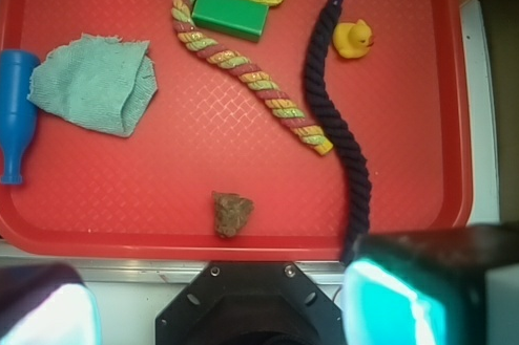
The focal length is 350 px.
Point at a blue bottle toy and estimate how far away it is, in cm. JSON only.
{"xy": [14, 113], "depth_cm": 25.9}
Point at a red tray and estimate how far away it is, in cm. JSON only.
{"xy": [167, 212], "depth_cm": 28.2}
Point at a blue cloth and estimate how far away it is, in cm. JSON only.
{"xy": [96, 84], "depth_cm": 28.0}
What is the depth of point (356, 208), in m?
0.28
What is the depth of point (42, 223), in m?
0.28
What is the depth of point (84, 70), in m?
0.28
